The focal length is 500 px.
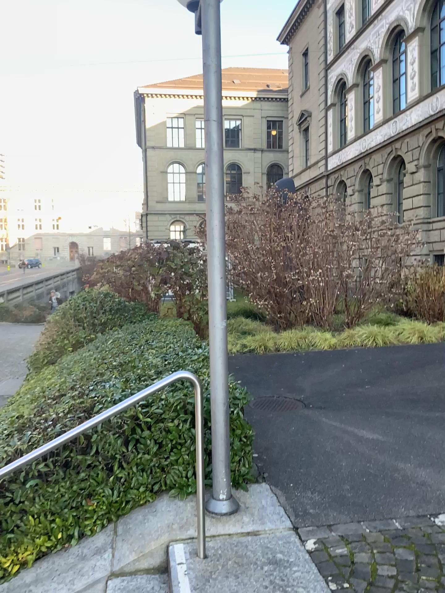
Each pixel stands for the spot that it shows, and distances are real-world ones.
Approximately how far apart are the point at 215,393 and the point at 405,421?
98.0 inches

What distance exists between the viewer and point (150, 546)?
2.76 metres

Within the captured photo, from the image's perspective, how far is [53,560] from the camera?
308 centimetres

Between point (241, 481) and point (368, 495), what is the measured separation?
0.82 meters

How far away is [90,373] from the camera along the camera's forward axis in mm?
4648

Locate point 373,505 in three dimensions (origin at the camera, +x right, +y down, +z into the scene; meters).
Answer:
(0.93, 1.32, 3.04)

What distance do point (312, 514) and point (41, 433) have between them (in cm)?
202

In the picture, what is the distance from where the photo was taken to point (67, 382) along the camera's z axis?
183 inches

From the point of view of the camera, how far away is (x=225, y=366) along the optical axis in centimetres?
305

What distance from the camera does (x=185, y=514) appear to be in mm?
2982

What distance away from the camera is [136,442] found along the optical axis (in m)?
3.48

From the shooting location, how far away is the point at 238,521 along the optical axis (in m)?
2.90

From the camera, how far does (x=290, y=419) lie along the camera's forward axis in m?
4.91

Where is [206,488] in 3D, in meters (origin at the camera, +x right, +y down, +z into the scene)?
(-0.10, 1.30, 3.25)

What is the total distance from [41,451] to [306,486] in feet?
5.88

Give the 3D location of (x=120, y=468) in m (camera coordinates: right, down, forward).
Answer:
(-0.70, 1.24, 3.46)
